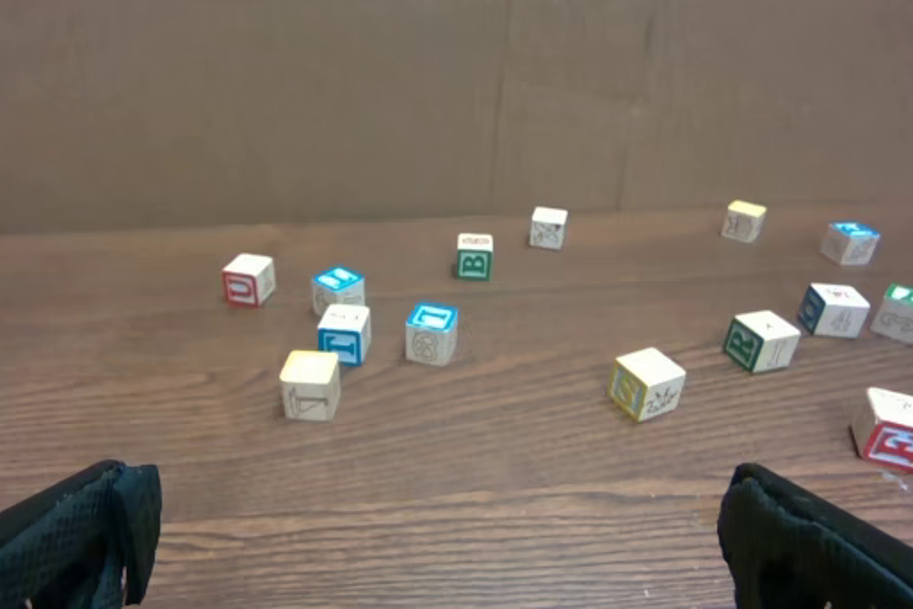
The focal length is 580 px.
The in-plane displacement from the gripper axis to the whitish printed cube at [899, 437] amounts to 26.6 cm to the right and 13.9 cm down.
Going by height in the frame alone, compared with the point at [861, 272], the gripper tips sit lower.
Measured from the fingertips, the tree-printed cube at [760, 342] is 37.2 cm away.
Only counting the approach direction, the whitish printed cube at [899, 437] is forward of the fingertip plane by 17.7 cm.
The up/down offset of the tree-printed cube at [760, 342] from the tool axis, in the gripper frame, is 12.9 cm down.
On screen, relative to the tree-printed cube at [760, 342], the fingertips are lower.
